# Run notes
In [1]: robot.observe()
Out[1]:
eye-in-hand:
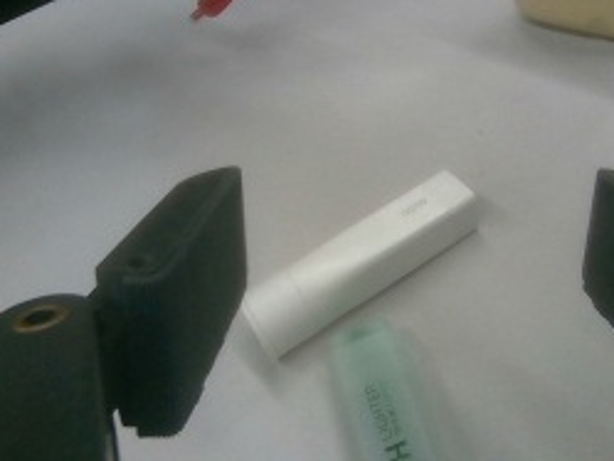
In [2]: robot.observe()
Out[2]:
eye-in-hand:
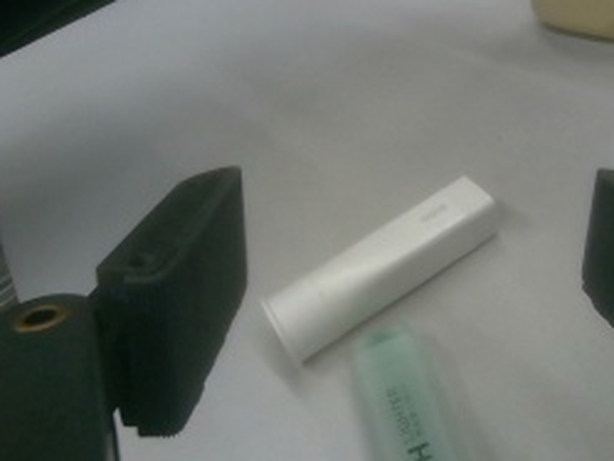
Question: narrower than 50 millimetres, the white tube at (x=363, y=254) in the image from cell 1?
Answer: Yes.

